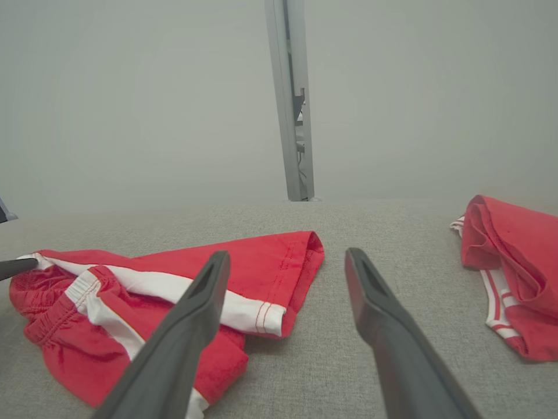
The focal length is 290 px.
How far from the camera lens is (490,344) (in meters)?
0.186

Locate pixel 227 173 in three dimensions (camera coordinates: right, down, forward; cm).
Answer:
(-13.6, -9.3, 77.1)

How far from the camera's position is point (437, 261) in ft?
0.888

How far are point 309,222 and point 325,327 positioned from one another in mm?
177

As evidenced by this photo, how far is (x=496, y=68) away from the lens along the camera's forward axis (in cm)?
56.5

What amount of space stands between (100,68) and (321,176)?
0.586m

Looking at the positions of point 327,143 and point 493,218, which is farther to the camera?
point 327,143

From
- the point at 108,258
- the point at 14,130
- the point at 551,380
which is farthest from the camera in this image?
the point at 14,130

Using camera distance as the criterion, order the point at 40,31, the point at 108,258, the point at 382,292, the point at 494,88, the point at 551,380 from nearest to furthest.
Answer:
the point at 382,292 → the point at 551,380 → the point at 108,258 → the point at 494,88 → the point at 40,31

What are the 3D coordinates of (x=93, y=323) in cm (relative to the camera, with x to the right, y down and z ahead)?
(-12.5, 7.7, 18.7)

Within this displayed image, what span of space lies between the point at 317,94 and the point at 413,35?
213 millimetres

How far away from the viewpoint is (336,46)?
60.7 cm

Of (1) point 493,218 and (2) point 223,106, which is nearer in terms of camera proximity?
(1) point 493,218

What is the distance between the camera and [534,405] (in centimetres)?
15.0

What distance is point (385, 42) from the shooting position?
585mm

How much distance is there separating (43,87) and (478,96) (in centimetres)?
102.1

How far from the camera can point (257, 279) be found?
23.1 centimetres

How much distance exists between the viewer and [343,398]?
0.547ft

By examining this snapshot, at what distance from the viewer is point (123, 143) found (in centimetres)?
77.9

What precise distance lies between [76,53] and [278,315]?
0.821m

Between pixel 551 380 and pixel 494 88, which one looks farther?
pixel 494 88

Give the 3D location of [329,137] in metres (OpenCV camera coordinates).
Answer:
(0.120, -0.169, 0.689)

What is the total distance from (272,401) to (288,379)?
0.057 feet
